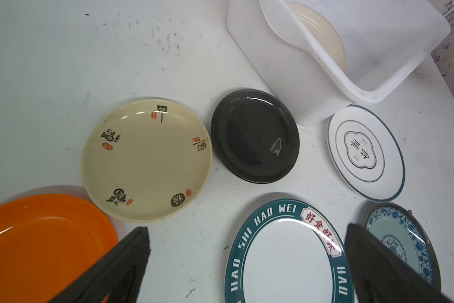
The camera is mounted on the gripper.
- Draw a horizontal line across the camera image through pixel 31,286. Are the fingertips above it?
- Yes.
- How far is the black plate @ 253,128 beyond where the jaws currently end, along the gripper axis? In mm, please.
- 238 millimeters.
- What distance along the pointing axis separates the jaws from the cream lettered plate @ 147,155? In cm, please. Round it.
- 17 centimeters.
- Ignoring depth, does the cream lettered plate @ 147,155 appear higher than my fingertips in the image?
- Yes.
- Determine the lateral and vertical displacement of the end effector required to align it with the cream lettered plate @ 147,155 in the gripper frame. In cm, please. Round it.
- 13 centimeters left; 7 centimeters down.
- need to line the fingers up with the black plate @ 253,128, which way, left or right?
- Right.
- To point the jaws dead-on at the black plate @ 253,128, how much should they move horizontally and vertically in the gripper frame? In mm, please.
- 12 millimeters right; 74 millimeters down.
